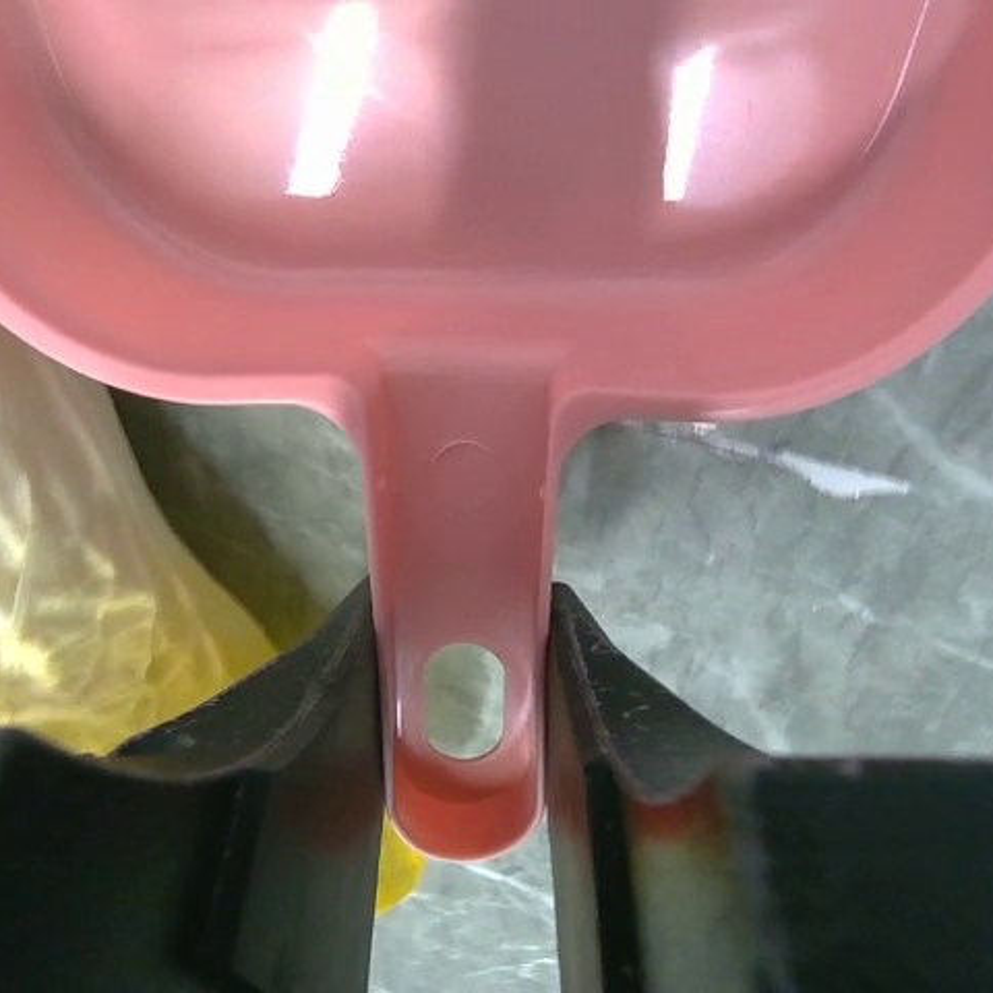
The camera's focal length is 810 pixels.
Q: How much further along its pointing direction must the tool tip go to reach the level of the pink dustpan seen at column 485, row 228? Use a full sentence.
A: The approach-axis offset between the TCP and the pink dustpan seen at column 485, row 228 is 3.0 cm.
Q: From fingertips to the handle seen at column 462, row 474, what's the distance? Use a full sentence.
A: The distance separating the handle seen at column 462, row 474 from the fingertips is 4.0 cm.
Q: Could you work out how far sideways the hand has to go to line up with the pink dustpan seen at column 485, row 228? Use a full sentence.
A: The left-right offset of the pink dustpan seen at column 485, row 228 with respect to the end effector is 0.2 cm right.
